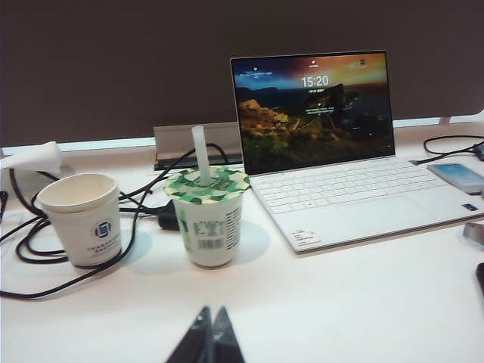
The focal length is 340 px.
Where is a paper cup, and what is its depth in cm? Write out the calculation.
Location: (82, 218)
Edge pixels: (66, 177), (113, 256)
Size in the image = √((113 − 66)² + (256 − 177)²) = 92 px
Real size ≈ 10.1 cm
Distance = focal length × real size ÷ size in the image = 340 × 10.1 ÷ 92 = 37.3 cm
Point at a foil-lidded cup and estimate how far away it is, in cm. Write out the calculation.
Location: (206, 219)
Edge pixels: (164, 190), (241, 203)
Size in the image = √((241 − 164)² + (203 − 190)²) = 78 px
Real size ≈ 8.0 cm
Distance = focal length × real size ÷ size in the image = 340 × 8.0 ÷ 78 = 34.9 cm
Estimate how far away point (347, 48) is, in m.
0.714
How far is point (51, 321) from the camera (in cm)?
32.6
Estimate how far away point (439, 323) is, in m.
0.315
